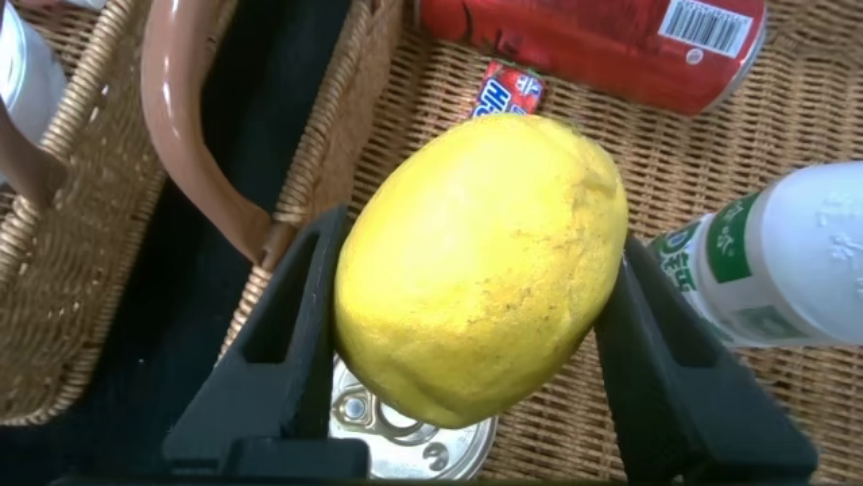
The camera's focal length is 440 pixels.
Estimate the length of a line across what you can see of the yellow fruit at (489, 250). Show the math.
Real size ~ 7.4 cm
Endpoints: (382, 398), (575, 133)
Size in pixels = sqrt((575 - 382)**2 + (398 - 133)**2) = 328 px
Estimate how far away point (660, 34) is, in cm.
18.6
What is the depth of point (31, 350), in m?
0.163
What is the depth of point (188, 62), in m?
0.103
